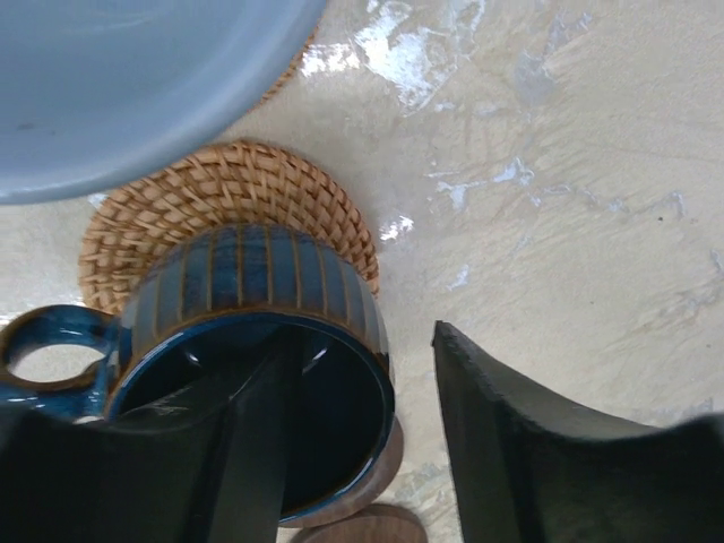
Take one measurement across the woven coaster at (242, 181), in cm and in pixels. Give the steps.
Physical size ≈ 9.4 cm
Opposite edges: (85, 233), (360, 214)
Size in the image = √((360 - 85)² + (233 - 214)²) = 276 px
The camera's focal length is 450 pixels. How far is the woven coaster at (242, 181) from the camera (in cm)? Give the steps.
Distance from the camera = focal length · physical size / size in the image = 450 · 9.4 / 276 = 15.3 cm
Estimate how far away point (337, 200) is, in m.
0.162
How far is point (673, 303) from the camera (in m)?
0.235
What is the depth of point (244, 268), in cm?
11.0
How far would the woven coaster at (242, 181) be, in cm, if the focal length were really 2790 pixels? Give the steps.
Distance from the camera = focal length · physical size / size in the image = 2790 · 9.4 / 276 = 95.0 cm
